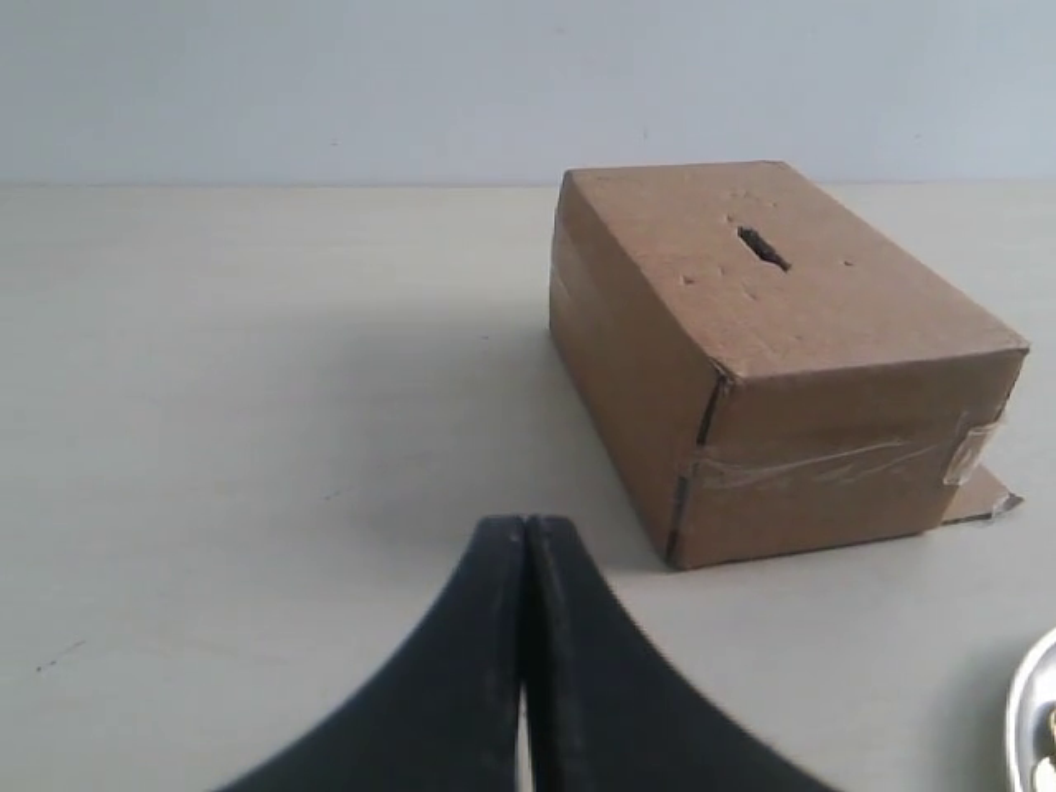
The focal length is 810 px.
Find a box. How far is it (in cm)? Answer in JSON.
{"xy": [774, 353], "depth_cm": 29.4}
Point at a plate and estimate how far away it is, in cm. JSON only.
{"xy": [1033, 726], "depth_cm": 28.7}
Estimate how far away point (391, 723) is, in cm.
6.7
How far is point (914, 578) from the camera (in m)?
0.35
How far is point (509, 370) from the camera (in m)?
0.46
